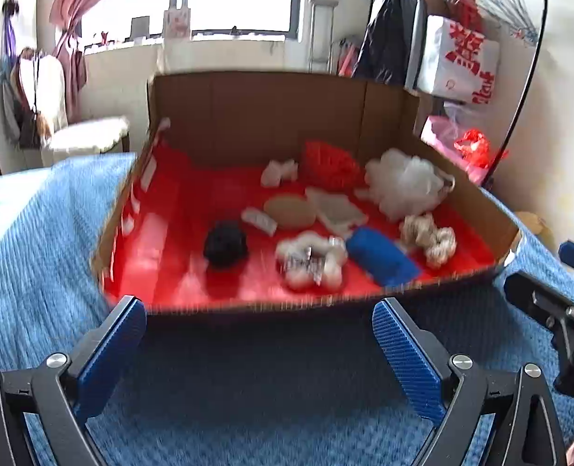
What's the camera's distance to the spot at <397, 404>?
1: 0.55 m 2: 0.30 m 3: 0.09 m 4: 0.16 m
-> 4: 0.16 m
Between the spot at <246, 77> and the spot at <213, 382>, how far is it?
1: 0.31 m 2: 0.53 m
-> 1: 0.31 m
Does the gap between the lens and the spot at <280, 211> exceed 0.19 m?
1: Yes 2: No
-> 1: Yes
